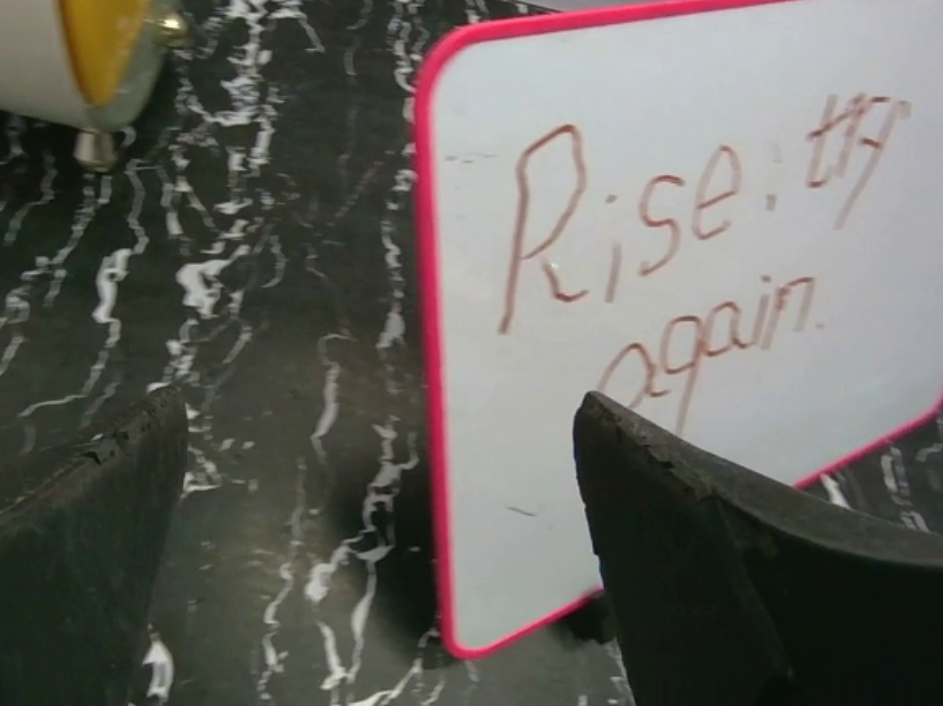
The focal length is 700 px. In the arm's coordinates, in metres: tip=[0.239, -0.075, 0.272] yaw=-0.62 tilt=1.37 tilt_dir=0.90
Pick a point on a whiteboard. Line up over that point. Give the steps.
Whiteboard: pixel (719, 169)
Spot straight below the gripper: (272, 580)
Error right in the image: about 0.160 m
Error up in the image: about 0.142 m
Image right, in the arm's axes = (cos(yaw), sin(yaw)) = (cos(-0.62), sin(-0.62)) = (0.814, -0.581)
Image up, in the arm's axes = (-sin(yaw), cos(yaw)) = (0.581, 0.814)
Move = error right * image right + error up * image up = 0.160 * (0.814, -0.581) + 0.142 * (0.581, 0.814) = (0.213, 0.023) m
Target = tip + move = (0.239, -0.075) + (0.213, 0.023) = (0.452, -0.052) m
Distance to move = sqrt(0.213^2 + 0.023^2) = 0.214 m
Already lined up (within 0.02 m)? 0.214 >= 0.02, so no
